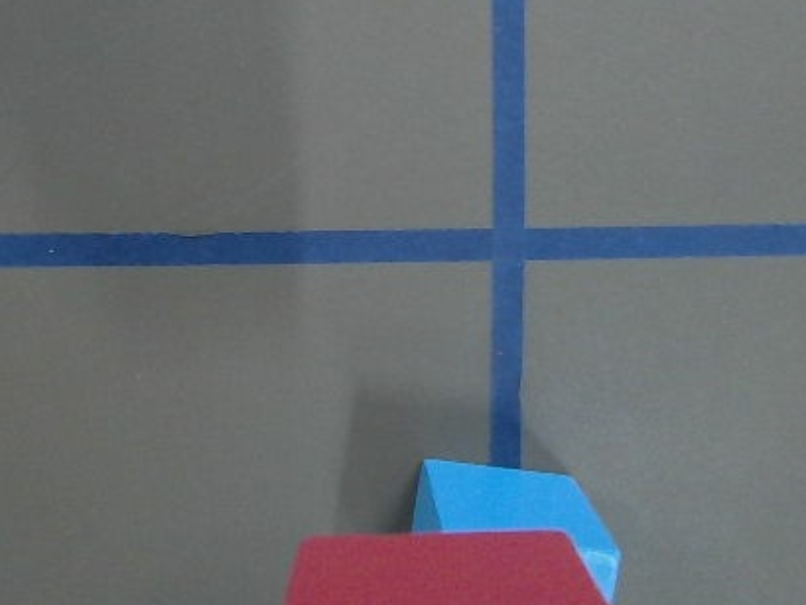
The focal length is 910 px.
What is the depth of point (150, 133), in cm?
27.0
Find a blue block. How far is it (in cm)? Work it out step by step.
Pixel: (462, 499)
Opposite edges: (420, 478), (617, 548)
Span in pixels = sqrt((617 - 420)**2 + (548 - 478)**2) = 209 px
Actual span ~ 5.7 cm
Distance from the camera = focal length * actual span / span in pixels = 910 * 5.7 / 209 = 24.8 cm
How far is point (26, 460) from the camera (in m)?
0.276
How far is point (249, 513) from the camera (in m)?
0.281
